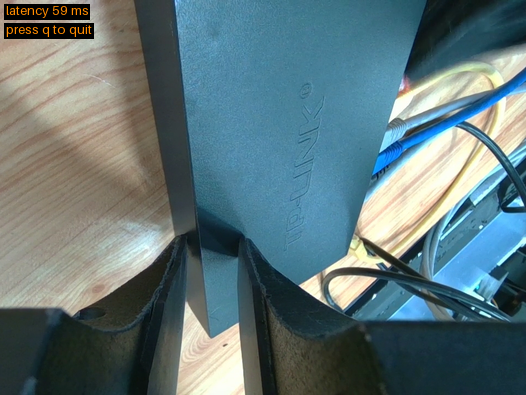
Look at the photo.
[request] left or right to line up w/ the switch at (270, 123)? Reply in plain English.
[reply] Confirmed: right.
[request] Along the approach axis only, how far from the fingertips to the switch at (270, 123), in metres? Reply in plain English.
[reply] Roughly 0.014 m.
